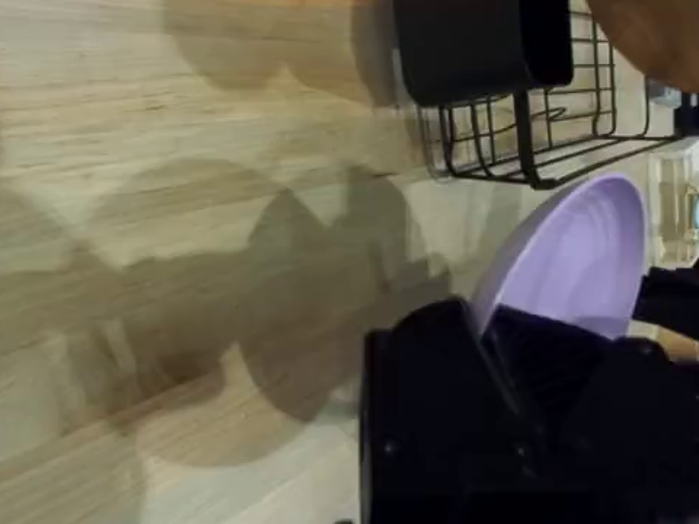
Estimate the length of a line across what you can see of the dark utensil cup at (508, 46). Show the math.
True span ~ 10.3 cm
Edges: (401, 54), (569, 42)
Apparent span = sqrt((569 - 401)**2 + (54 - 42)**2) = 168 px
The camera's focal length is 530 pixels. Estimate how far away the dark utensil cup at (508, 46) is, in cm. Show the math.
Depth = focal length * true span / apparent span = 530 * 10.3 / 168 = 32.5 cm
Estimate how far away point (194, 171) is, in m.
0.289
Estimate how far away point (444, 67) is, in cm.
32.6
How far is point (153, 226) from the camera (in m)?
0.275
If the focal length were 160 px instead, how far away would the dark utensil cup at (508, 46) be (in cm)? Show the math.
Depth = focal length * true span / apparent span = 160 * 10.3 / 168 = 9.8 cm
